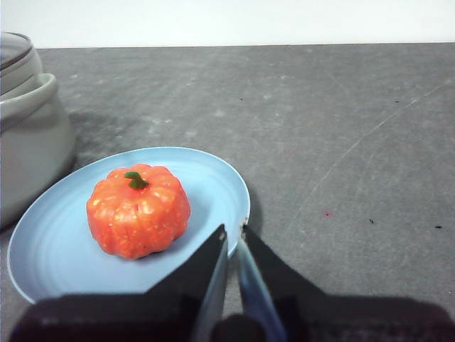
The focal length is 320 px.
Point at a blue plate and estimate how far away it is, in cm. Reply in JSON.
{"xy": [49, 234], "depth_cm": 28.6}
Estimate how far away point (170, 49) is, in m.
0.749
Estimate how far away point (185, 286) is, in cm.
8.1
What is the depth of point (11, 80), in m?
0.268
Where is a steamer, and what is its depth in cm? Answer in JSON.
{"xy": [29, 135], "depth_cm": 28.2}
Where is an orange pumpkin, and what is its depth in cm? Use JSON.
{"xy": [138, 210], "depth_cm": 23.6}
